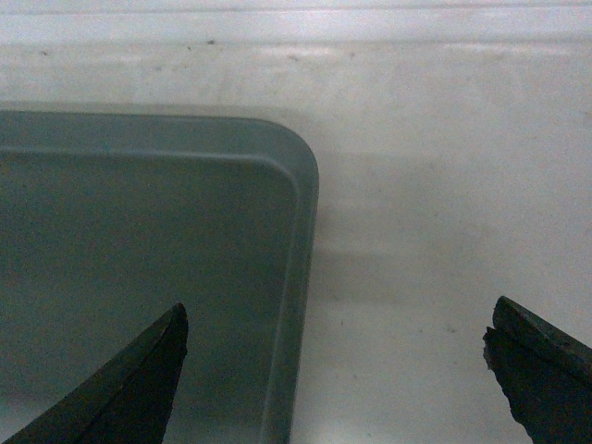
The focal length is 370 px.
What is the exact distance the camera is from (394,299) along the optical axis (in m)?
0.134

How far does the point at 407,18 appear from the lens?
20.5 cm

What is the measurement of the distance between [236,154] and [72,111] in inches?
3.71

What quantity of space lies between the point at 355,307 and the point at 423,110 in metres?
0.103

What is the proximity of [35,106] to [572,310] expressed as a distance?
0.274 meters

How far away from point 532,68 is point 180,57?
0.195 m

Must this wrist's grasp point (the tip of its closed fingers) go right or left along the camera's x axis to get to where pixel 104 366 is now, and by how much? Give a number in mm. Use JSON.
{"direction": "left", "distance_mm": 49}

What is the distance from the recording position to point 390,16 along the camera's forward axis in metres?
0.205

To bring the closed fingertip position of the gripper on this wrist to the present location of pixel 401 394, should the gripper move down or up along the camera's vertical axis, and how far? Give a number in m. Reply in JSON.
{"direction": "down", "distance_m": 0.030}

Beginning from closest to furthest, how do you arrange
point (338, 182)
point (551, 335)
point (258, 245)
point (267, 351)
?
1. point (551, 335)
2. point (267, 351)
3. point (258, 245)
4. point (338, 182)

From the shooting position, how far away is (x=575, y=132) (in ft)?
0.537

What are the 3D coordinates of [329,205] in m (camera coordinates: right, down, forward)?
(0.013, -0.010, 0.170)

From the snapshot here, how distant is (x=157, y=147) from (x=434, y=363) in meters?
0.163

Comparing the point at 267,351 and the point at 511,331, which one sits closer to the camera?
the point at 511,331

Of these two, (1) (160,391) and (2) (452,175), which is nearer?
(1) (160,391)

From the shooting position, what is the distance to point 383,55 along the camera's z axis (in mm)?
206

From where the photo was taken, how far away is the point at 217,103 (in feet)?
0.625

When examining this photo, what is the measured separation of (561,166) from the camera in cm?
17.2

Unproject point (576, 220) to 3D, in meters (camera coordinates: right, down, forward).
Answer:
(0.120, -0.003, 0.159)

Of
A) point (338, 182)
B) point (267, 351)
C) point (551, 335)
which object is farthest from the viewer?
point (338, 182)

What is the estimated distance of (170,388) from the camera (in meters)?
0.088

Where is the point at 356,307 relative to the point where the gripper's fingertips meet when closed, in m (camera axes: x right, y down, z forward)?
(0.011, 0.006, 0.031)

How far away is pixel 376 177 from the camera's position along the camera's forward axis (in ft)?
0.586

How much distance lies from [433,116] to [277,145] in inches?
2.96

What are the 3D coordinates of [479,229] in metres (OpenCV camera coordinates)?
(0.076, 0.001, 0.157)

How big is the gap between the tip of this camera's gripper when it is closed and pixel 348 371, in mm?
31
